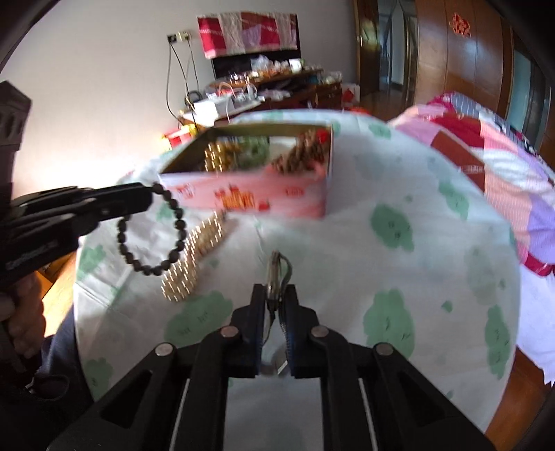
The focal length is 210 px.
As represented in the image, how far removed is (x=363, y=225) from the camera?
194mm

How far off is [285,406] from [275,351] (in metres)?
0.041

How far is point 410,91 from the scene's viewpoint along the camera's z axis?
8.481 ft

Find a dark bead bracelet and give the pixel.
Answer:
(152,231)

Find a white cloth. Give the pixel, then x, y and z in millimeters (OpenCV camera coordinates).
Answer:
(381, 278), at (91, 34, 156)

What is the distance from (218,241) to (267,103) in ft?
4.341

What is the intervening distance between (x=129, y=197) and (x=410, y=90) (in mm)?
4598

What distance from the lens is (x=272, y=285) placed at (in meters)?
0.105

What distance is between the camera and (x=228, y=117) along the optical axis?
3.385ft

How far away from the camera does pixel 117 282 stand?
0.174 meters

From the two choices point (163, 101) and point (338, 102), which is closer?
point (163, 101)

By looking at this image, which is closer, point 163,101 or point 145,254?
point 145,254

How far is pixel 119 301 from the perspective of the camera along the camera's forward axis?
6.32 inches

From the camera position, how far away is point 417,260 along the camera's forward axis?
0.158 metres

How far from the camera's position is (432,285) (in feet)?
0.460

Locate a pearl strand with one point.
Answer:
[194, 257]

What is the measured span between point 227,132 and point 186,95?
1.291 m

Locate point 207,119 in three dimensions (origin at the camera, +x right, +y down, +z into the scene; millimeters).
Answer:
(-370, -683, 1067)

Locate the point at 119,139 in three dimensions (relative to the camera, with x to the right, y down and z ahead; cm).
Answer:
(-100.6, -64.3, 103.8)

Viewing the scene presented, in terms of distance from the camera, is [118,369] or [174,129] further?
[174,129]
